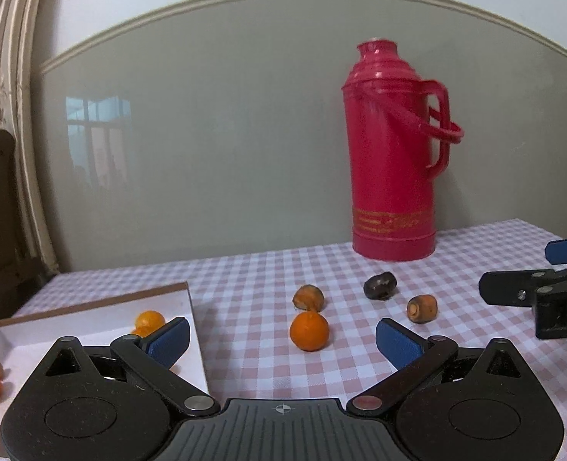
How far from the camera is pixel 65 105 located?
19.04 inches

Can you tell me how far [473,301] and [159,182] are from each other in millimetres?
577

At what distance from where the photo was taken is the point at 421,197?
40.7 centimetres

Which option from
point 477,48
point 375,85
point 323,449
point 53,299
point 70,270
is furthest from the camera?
point 70,270

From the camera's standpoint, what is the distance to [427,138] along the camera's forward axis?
383 mm

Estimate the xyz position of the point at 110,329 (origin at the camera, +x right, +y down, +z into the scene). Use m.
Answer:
(-0.221, 0.123, 0.302)

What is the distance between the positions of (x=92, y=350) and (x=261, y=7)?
0.619m

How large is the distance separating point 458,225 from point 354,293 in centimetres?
38.3

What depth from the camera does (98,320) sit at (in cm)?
29.6

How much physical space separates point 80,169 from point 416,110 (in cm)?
68.1

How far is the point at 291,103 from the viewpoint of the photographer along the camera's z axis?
506 millimetres

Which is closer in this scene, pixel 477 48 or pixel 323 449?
pixel 323 449

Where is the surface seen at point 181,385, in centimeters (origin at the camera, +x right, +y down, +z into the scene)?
(-2.8, 4.1, 6.5)

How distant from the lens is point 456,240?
0.481 m

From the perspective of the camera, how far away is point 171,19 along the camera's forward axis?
45.0 cm

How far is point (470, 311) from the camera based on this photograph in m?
0.270

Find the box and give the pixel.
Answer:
[188,313]

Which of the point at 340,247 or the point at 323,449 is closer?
the point at 323,449
